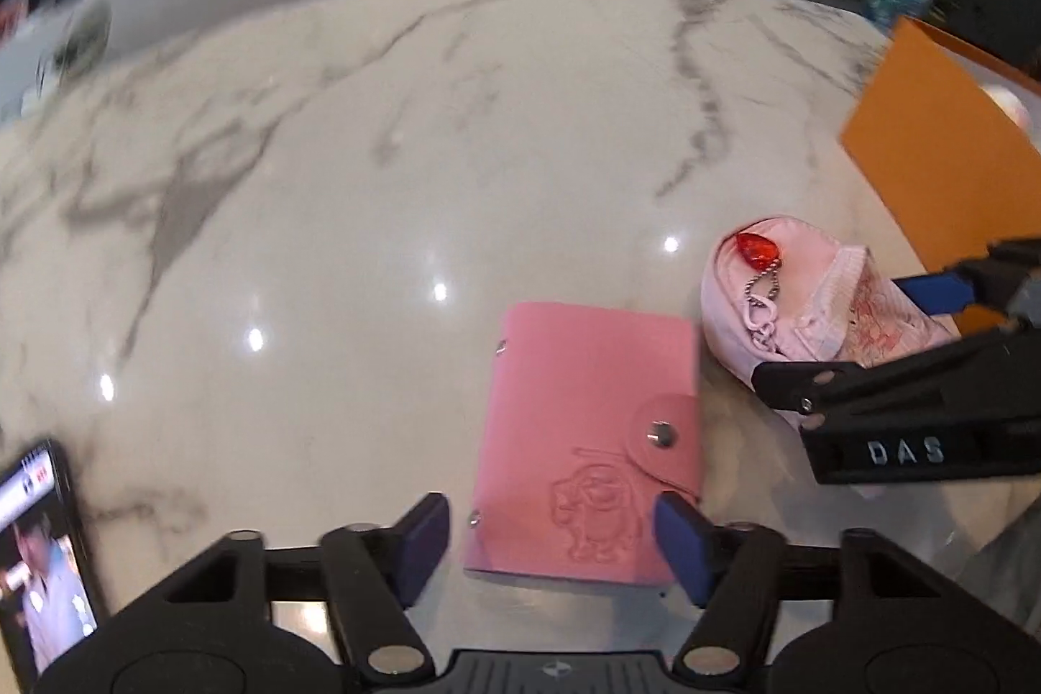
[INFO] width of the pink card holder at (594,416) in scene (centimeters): 7.5
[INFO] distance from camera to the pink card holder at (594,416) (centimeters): 18.5
